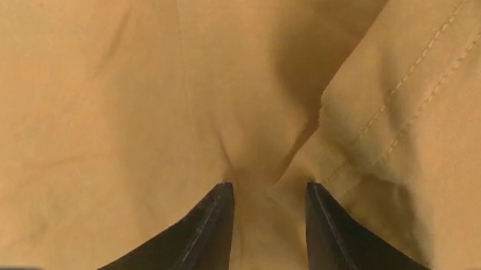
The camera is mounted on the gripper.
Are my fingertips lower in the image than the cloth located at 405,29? Yes.
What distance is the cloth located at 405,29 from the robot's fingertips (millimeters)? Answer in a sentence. I'd put it at 67 mm.
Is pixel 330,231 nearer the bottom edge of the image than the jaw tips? Yes.
